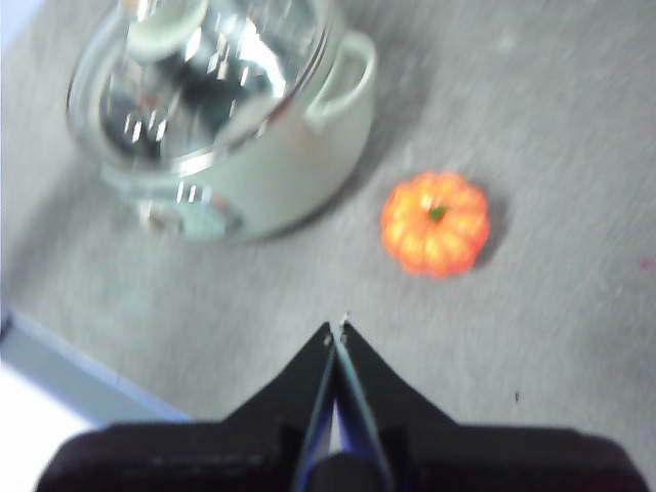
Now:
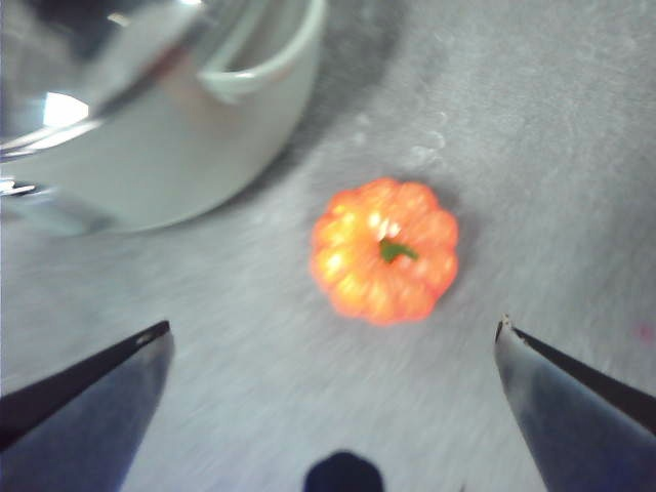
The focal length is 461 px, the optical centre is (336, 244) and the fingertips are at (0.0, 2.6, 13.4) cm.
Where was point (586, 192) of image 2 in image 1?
[584, 173]
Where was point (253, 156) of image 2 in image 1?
[332, 176]
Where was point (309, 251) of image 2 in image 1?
[378, 237]
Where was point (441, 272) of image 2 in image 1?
[475, 226]
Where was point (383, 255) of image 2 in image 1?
[432, 218]
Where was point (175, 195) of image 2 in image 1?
[284, 199]
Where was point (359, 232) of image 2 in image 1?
[413, 206]
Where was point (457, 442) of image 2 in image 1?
[508, 359]
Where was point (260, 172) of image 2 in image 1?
[337, 191]
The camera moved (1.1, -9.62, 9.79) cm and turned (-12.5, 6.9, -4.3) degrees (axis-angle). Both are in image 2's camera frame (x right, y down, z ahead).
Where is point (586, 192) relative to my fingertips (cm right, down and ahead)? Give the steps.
Match in image 1: (584, 173)
Lens distortion: small
With the camera's turn undone = (584, 173) rotated by (12.5, -6.9, 4.3) degrees = (536, 89)
Parallax in y = 89 - 192 = -103 px
Pixels from centre = 89 - 244 = -155 px
Depth = (focal length · move down - pixels from centre · move ahead) / parallax = (461 · (-9.62) - (-155) · 9.79) / (-103) = (-4434.82 - (-1517.45)) / (-103) = -2917.37 / (-103) = 28.3 cm
Right of the camera = (x - centre x) · depth / focal length = (586 - 336) · 28.3 / 461 = 15.3 cm
Down from the camera = (y - centre y) · depth / focal length = (192 - 244) · 28.3 / 461 = -3.2 cm
Offset = (right, down, depth) - fingertips = (15.3, -3.2, 28.3) - (0.0, 2.6, 13.4) = (15.3, -5.8, 14.9) cm
Between the fingers? no
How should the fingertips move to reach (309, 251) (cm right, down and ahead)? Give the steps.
Match in image 1: (378, 237)
Lens distortion: small
With the camera's turn undone = (378, 237) rotated by (12.5, -6.9, 4.3) degrees = (327, 136)
Parallax in y = 136 - 251 = -115 px
Pixels from centre = 136 - 244 = -108 px
Depth = (focal length · move down - pixels from centre · move ahead) / parallax = (461 · (-9.62) - (-108) · 9.79) / (-115) = (-4434.82 - (-1057.32)) / (-115) = -3377.5 / (-115) = 29.4 cm
Right of the camera = (x - centre x) · depth / focal length = (309 - 336) · 29.4 / 461 = -1.7 cm
Down from the camera = (y - centre y) · depth / focal length = (251 - 244) · 29.4 / 461 = 0.4 cm
Offset = (right, down, depth) - fingertips = (-1.7, 0.4, 29.4) - (0.0, 2.6, 13.4) = (-1.7, -2.2, 16.0) cm
Between the fingers? no
